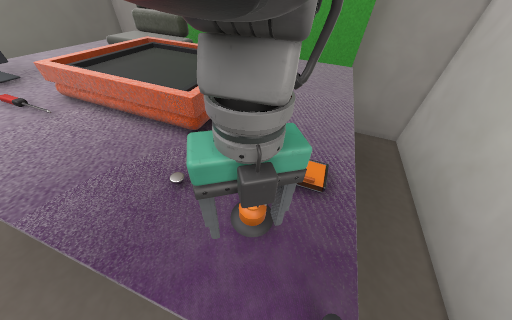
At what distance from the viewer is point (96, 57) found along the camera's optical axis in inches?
28.71

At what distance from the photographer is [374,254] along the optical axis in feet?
3.574

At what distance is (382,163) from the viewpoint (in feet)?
5.484

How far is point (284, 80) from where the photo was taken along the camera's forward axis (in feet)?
0.371

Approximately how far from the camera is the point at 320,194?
43.1cm

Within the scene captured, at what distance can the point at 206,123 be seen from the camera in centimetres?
62.4

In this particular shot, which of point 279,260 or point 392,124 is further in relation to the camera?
point 392,124

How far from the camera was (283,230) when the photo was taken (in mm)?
364

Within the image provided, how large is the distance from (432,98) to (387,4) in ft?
2.593

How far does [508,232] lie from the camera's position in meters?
0.750

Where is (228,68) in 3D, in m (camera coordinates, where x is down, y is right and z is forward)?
(-0.056, -0.017, 0.116)

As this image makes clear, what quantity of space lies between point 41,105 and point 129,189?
58.2 cm

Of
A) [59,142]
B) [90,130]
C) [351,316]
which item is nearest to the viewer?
[351,316]

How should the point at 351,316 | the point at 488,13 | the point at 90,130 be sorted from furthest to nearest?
1. the point at 488,13
2. the point at 90,130
3. the point at 351,316

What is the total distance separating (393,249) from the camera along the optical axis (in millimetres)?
1116

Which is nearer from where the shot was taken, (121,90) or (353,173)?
(353,173)

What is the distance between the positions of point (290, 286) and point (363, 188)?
1384mm

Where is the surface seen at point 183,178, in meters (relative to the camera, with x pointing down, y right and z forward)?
(0.041, -0.162, 0.427)

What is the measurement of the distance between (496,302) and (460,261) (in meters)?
0.203

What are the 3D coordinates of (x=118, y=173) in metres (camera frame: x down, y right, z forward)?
(0.032, -0.324, 0.449)

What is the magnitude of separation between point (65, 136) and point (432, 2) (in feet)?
6.948

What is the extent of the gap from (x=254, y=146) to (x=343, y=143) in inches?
20.15

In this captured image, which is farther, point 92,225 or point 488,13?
point 488,13
